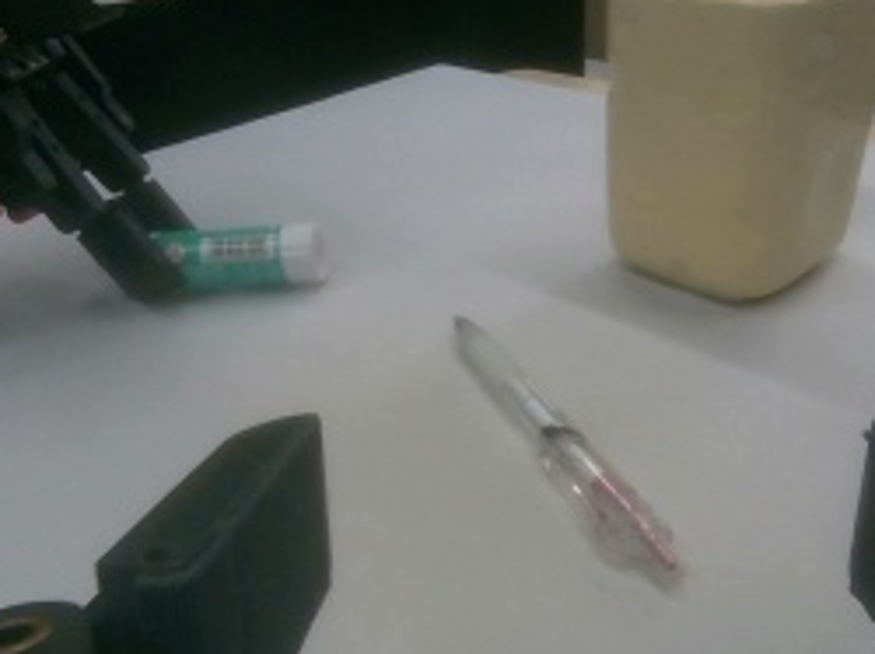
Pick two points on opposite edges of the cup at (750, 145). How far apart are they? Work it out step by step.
Physical size: about 9.5 cm
Opposite edges: (610, 145), (862, 145)
Apparent size = 862 - 610 = 252 px
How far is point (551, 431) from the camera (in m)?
0.242
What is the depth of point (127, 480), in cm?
24.4
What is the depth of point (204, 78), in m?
0.705
